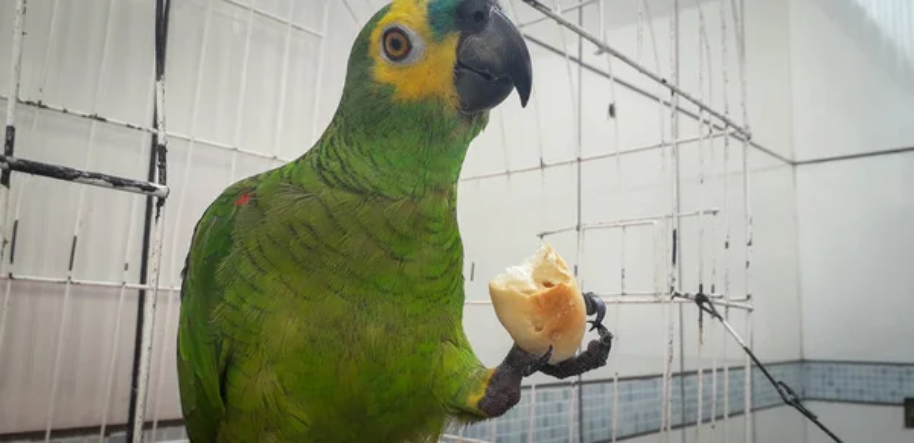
<question>will need to grip the piece of bread, how wide is it
A rough figure will do. Tell me briefly.</question>
<answer>The true width of the piece of bread is 4 cm.</answer>
<question>From the camera, how far is the piece of bread? A rough figure will do. Tell me briefly.</question>
<answer>In camera coordinates, the piece of bread has a depth of 33 cm.</answer>
